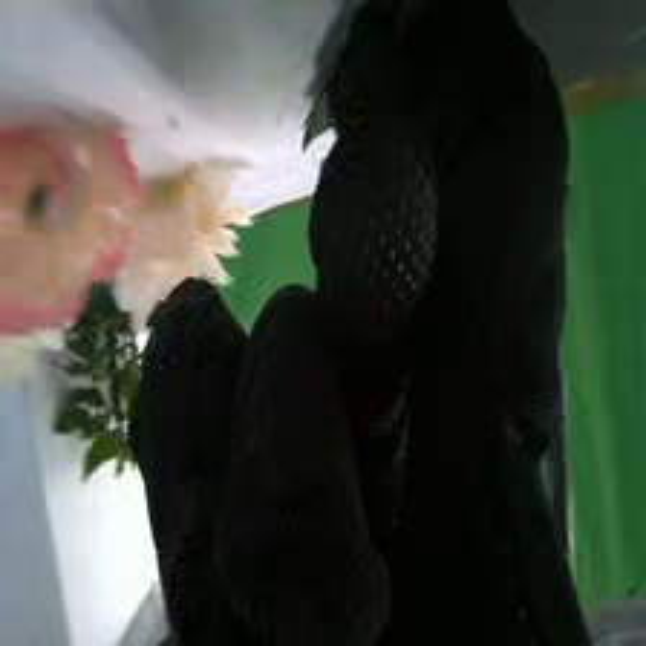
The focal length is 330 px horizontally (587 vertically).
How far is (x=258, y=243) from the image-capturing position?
1.14 metres

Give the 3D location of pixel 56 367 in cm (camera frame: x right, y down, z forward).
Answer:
(-207.6, 20.4, 248.2)

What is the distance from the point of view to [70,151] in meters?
0.09

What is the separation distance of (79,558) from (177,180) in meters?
3.25

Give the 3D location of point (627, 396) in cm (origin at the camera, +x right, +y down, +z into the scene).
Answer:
(109.9, 15.6, 117.8)

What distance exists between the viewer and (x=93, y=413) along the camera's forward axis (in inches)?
102.62

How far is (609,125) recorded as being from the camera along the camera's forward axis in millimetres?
1111

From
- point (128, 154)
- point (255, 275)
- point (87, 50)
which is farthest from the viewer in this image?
point (255, 275)

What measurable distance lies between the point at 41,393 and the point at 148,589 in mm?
1481

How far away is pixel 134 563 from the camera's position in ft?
10.00

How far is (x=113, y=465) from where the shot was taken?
289.5 cm

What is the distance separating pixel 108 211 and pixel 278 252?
1.05 metres

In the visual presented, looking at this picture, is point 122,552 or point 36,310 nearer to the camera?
point 36,310

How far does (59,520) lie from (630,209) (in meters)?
3.49

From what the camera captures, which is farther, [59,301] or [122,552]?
[122,552]

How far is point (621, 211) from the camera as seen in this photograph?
3.661 feet

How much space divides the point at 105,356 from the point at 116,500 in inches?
32.03

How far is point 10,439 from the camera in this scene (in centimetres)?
231.4

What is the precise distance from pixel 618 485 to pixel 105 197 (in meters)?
1.67

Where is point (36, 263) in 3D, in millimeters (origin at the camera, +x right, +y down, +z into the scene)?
(-76, -8, 85)

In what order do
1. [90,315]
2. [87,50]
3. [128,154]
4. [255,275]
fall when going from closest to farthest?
[87,50]
[128,154]
[255,275]
[90,315]

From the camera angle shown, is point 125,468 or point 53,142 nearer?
point 53,142

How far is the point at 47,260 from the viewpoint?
8.6cm
